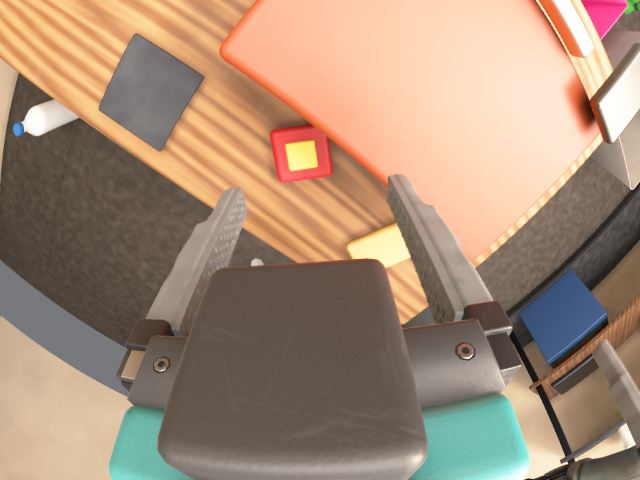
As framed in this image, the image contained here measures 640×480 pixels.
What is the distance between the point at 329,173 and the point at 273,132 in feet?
0.239

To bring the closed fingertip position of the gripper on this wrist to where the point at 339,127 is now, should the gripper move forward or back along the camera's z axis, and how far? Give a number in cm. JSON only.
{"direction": "forward", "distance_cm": 2.5}

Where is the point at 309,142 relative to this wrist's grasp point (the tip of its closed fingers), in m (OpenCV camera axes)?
(-0.008, -0.071, 0.123)

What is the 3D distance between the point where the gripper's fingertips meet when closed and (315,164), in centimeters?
14.6

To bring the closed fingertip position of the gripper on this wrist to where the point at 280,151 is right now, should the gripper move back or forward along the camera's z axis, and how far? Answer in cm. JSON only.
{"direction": "forward", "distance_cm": 13.1}

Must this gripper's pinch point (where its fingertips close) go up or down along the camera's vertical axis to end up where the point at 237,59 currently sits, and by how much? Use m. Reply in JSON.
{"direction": "up", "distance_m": 0.088}

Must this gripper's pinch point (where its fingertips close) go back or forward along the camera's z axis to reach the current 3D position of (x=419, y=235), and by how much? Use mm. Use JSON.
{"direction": "back", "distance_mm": 55}

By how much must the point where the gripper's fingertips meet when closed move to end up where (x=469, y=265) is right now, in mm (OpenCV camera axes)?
(53, 35, -74)

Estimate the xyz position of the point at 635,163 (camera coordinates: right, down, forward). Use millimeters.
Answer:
(1324, -321, 740)

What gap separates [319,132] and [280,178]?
2.54 inches

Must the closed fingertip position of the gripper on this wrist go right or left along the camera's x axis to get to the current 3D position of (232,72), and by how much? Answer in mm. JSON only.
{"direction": "left", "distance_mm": 84}

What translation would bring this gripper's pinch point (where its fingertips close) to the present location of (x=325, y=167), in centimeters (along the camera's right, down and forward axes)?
(0.8, -5.0, 14.3)

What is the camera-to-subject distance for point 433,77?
6.77 inches

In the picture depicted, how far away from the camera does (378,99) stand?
0.594ft

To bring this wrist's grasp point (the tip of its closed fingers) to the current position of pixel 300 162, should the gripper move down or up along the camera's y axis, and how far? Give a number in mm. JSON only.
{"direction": "up", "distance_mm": 53}

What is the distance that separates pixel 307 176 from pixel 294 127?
0.054 meters

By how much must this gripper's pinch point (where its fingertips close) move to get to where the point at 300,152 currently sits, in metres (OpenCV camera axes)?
(-0.017, -0.062, 0.129)

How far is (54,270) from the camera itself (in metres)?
1.314

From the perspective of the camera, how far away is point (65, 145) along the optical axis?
0.941 meters

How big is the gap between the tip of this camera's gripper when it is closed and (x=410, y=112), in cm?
9.0
